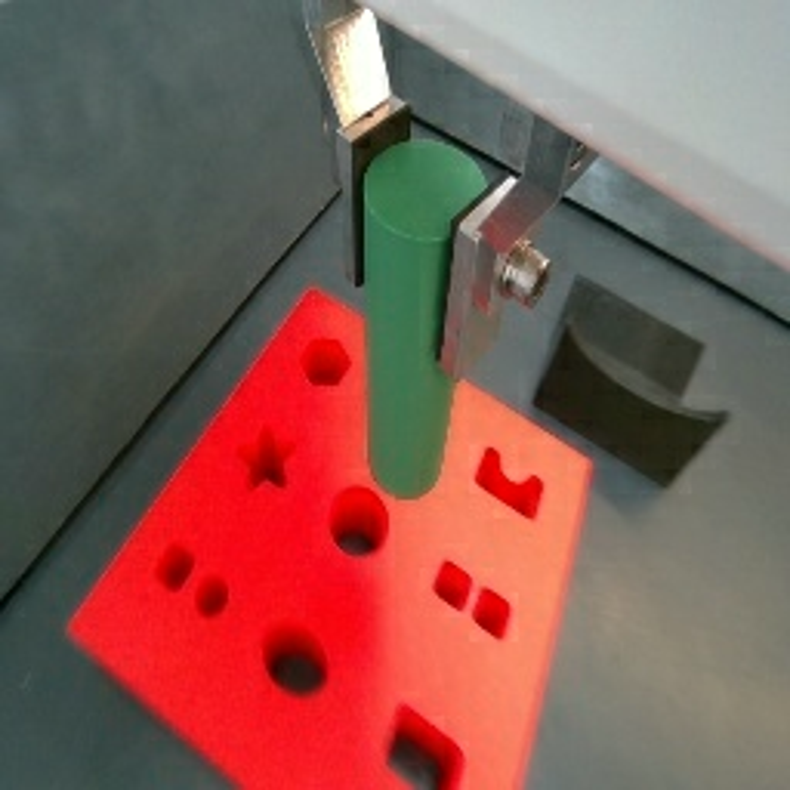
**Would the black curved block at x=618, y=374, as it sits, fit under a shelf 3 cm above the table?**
no

